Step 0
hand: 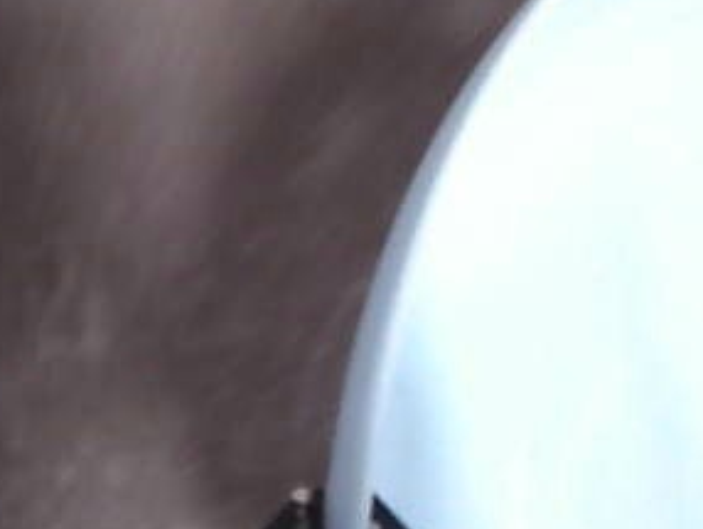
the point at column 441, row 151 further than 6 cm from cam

yes

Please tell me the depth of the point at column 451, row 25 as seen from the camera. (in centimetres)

24.7 cm

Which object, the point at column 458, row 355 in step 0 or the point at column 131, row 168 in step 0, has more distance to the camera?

the point at column 131, row 168 in step 0

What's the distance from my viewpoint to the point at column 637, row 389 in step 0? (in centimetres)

17.5 cm

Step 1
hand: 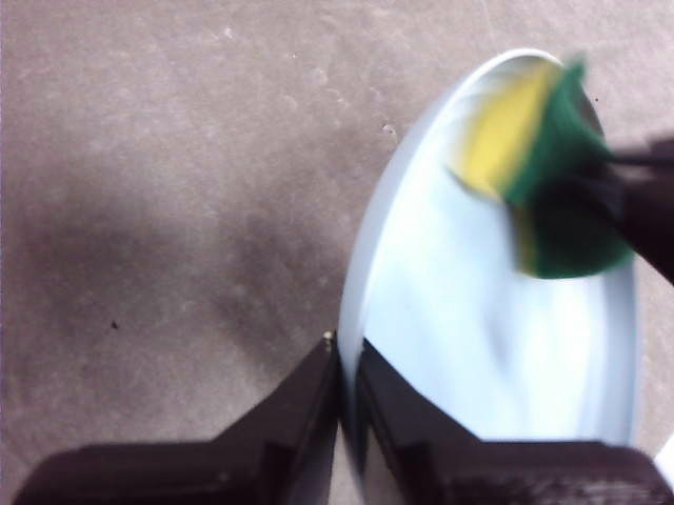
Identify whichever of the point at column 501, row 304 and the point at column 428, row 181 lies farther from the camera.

the point at column 501, row 304

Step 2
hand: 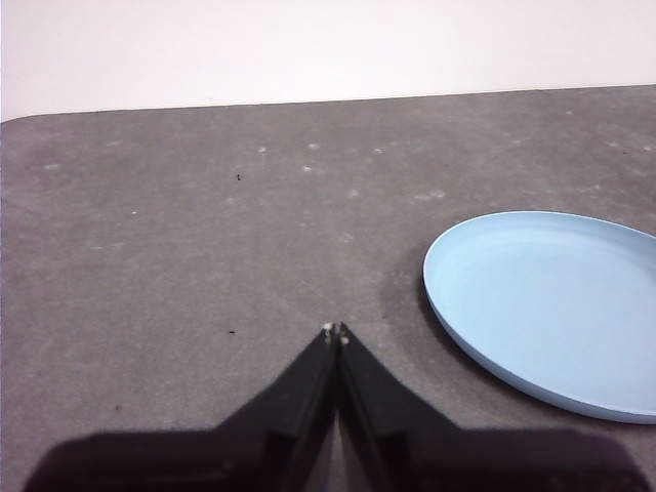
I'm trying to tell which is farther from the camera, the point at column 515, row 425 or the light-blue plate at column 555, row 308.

the light-blue plate at column 555, row 308

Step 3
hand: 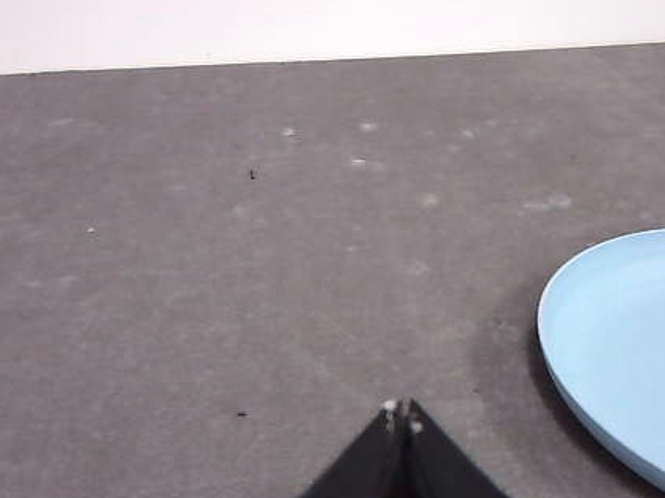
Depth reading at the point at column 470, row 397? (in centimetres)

30.3 cm

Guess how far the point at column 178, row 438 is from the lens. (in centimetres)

29.2 cm

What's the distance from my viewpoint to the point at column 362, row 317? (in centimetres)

35.7 cm

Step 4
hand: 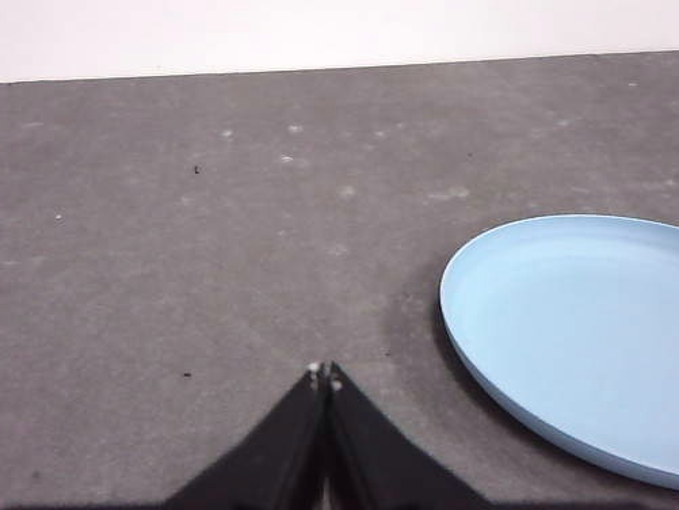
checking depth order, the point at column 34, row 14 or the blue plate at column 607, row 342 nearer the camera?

the blue plate at column 607, row 342

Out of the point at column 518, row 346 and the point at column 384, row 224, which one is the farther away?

the point at column 384, row 224

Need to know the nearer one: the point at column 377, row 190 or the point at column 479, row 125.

the point at column 377, row 190

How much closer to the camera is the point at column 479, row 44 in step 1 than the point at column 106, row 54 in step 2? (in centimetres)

21.9 cm

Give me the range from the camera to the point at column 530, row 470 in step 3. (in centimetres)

26.5 cm

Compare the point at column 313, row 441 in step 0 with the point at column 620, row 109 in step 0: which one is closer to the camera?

the point at column 620, row 109 in step 0

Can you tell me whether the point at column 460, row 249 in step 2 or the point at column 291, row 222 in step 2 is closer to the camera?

the point at column 460, row 249 in step 2

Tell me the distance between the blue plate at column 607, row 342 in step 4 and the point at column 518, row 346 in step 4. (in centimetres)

4.6 cm

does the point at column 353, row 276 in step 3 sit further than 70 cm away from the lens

no

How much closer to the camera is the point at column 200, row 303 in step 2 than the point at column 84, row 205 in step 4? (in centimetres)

12.0 cm

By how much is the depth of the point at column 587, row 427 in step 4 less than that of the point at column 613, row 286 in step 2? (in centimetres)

6.4 cm

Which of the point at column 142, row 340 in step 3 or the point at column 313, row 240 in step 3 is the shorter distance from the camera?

the point at column 142, row 340 in step 3

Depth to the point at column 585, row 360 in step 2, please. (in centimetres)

27.7 cm

